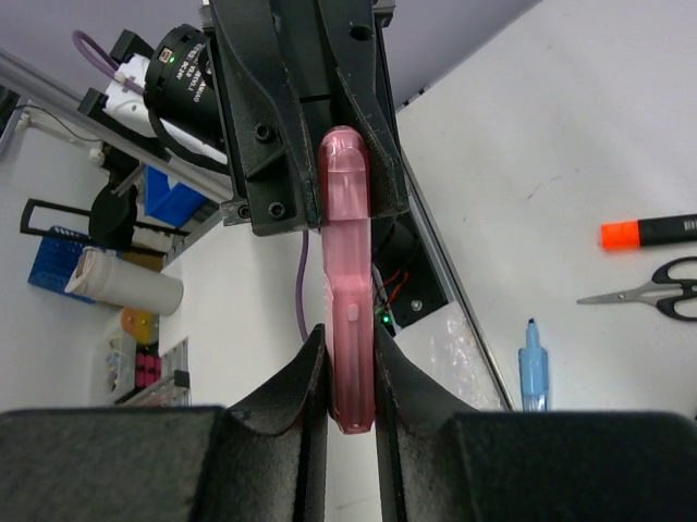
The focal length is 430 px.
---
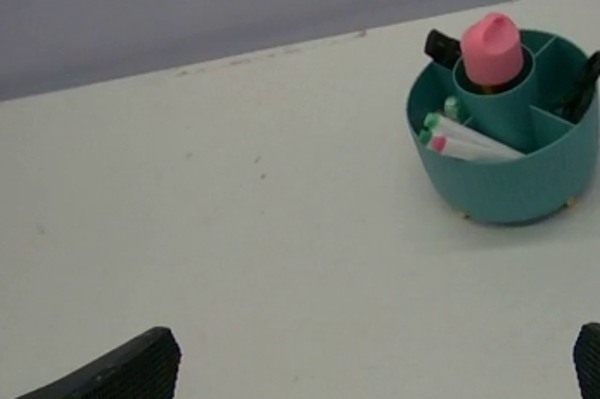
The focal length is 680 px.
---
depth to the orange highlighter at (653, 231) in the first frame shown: 0.39 m
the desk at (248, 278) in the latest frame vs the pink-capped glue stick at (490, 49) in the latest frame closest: the pink-capped glue stick
